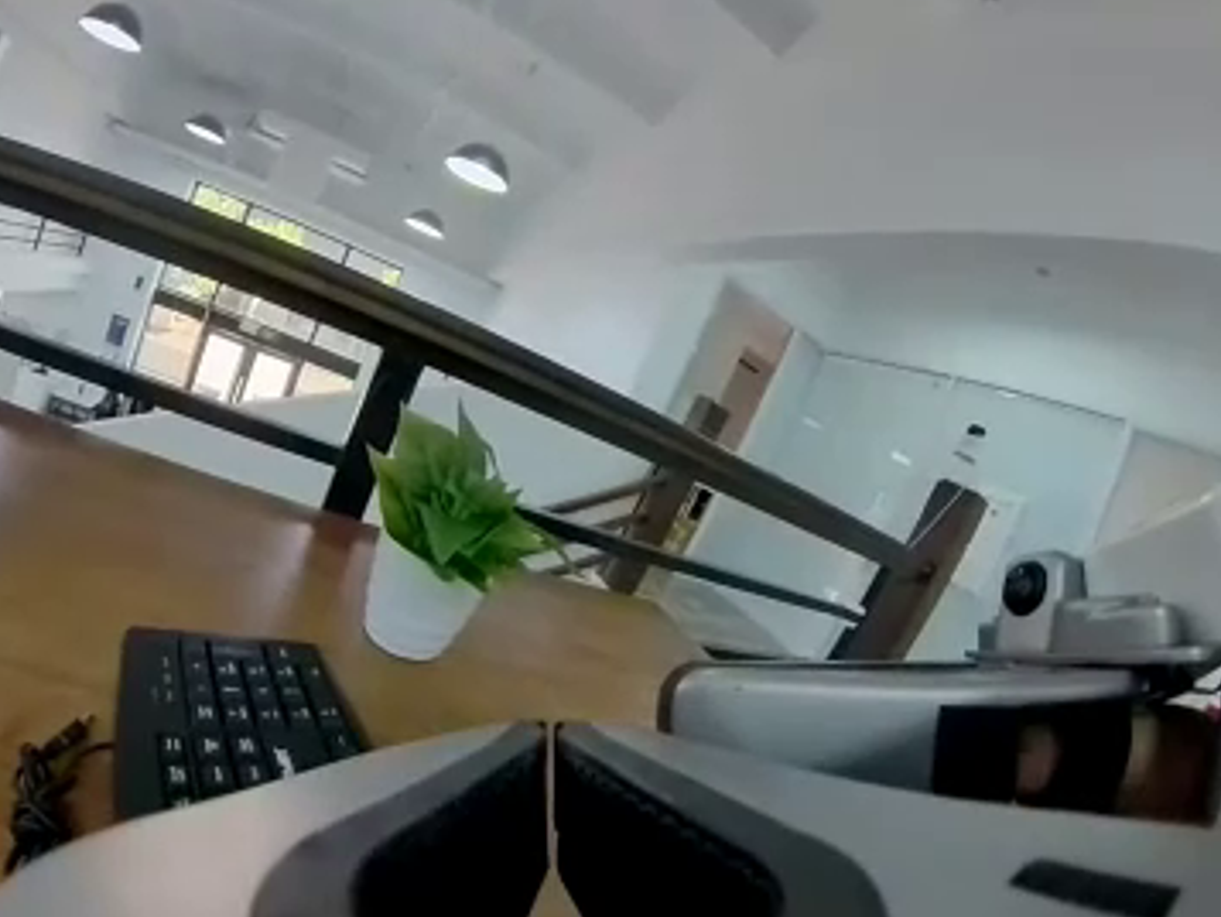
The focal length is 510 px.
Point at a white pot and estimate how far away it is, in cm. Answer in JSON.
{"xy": [418, 610], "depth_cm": 39.7}
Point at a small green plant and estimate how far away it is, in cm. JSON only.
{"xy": [449, 508], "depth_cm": 39.3}
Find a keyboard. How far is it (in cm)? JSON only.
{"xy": [213, 713], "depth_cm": 24.6}
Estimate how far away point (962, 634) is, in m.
2.610
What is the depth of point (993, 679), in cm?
8.3
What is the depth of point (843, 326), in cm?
357.5
